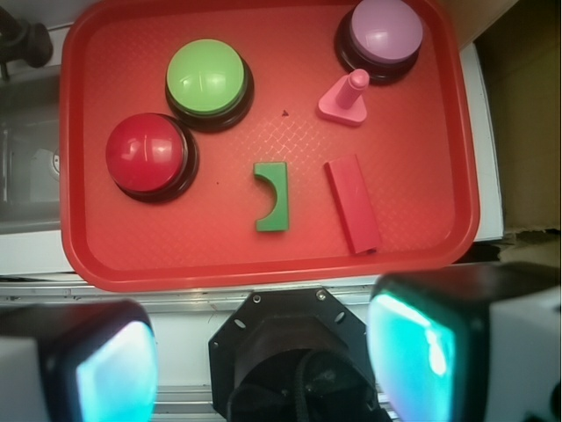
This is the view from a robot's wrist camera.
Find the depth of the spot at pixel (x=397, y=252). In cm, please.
The spot at pixel (x=397, y=252) lies at roughly 28.6 cm from the camera.
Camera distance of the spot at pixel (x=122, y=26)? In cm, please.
Along the camera's viewing axis, the spot at pixel (x=122, y=26) is 28.8 cm out.
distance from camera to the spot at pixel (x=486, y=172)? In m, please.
The spot at pixel (x=486, y=172) appears at a camera distance of 0.298 m.
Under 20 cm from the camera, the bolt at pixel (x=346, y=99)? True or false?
False.
